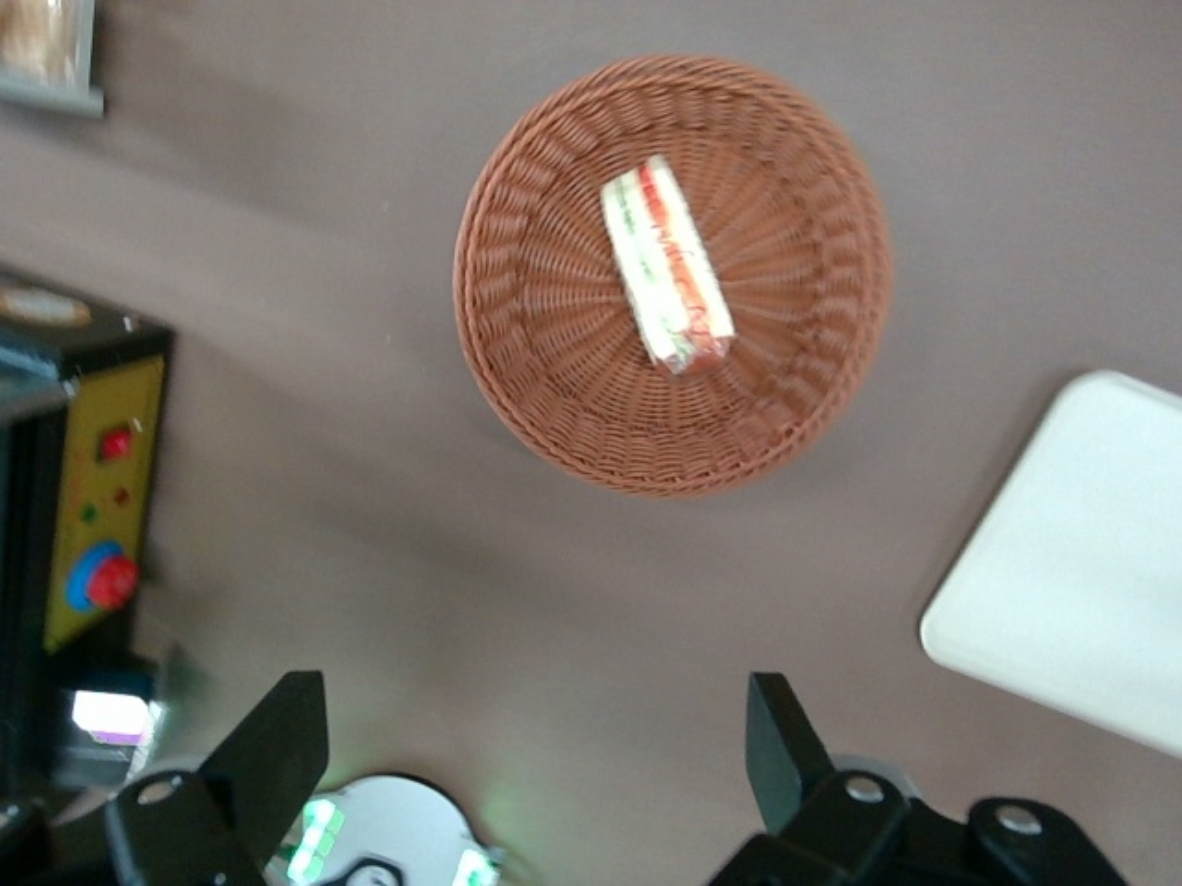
The basket has a depth from the camera of 55 cm.
Measured across, the sandwich comes to 6 cm.
Relative to the camera, the sandwich sits at a depth of 44 cm.
By my estimate, the tray is 58 cm from the camera.
The basket is approximately 29 cm in width.
